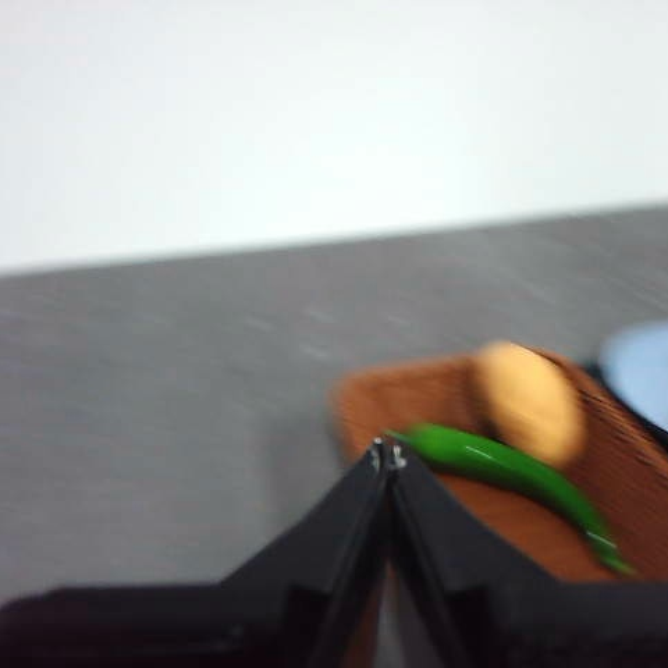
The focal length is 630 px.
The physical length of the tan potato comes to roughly 102 mm.
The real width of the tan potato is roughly 64 mm.
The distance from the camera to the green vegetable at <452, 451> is 439 mm.
